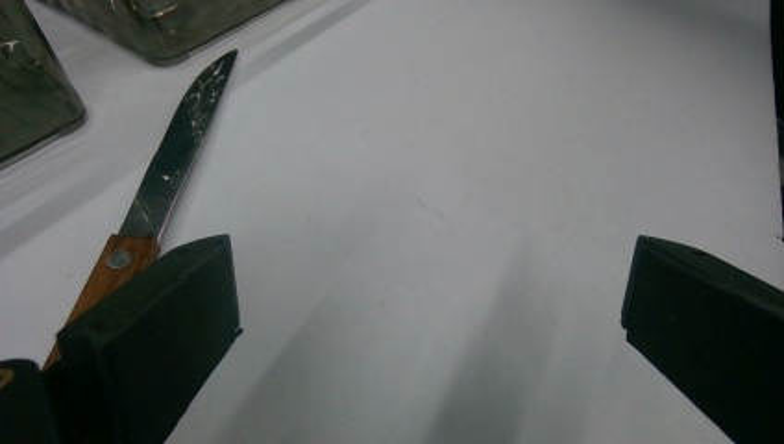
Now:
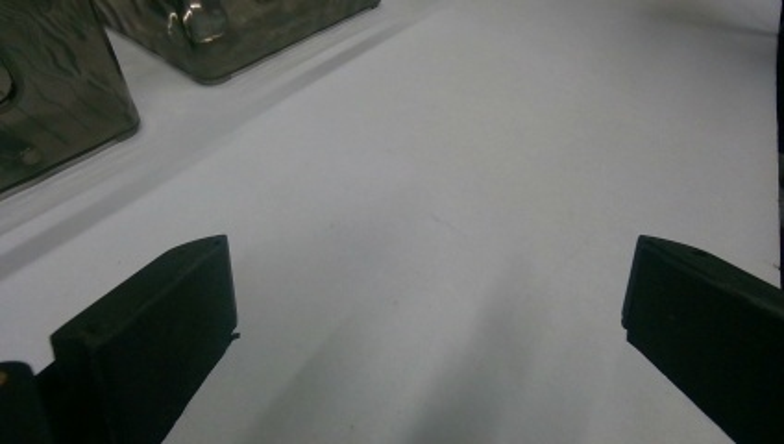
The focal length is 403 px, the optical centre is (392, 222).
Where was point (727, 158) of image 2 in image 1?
[725, 123]
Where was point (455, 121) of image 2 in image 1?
[439, 95]
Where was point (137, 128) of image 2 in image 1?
[83, 119]
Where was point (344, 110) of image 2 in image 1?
[318, 88]
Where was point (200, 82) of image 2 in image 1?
[154, 63]
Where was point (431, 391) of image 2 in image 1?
[426, 398]
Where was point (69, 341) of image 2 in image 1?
on the gripper
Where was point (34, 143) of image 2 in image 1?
out of view
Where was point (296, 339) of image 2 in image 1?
[275, 350]
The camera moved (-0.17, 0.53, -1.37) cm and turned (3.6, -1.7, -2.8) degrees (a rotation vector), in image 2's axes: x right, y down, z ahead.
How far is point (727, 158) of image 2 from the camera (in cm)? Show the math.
In image 1: (725, 123)
Lens distortion: small
Without the rotation = (725, 123) rotated by (-3.6, 1.7, 2.8) degrees = (745, 164)
Disparity in x = 745 - 727 = 18 px
Pixels from centre = 745 - 392 = 353 px
Depth = (focal length * move right - pixels from centre * move ahead) / disparity = (403 * (-0.17) - 353 * (-1.37)) / 18 = (-68.51 - (-483.61)) / 18 = 415.1 / 18 = 23.1 cm
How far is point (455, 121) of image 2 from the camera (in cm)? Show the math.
In image 1: (439, 95)
Lens distortion: small
Without the rotation = (439, 95) rotated by (-3.6, 1.7, 2.8) degrees = (456, 125)
Disparity in y = 125 - 121 = 4 px, too small to triangulate
Depth by eye: about 20.9 cm
